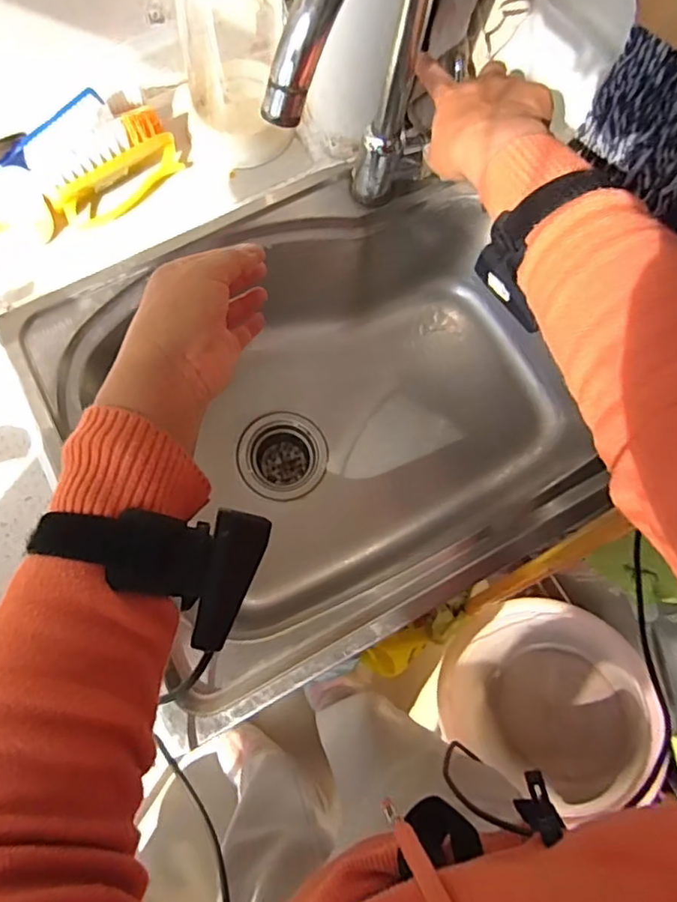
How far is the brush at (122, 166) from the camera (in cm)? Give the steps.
Edge pixels: (54, 221), (165, 129)
Actual size parallel to the image plane ≈ 14.3 cm
Size in pixels = √((165 − 54)² + (221 − 129)²) = 144 px
Focal length ≈ 590 px
Distance = focal length × actual size / size in pixels = 590 × 14.3 / 144 = 58.6 cm
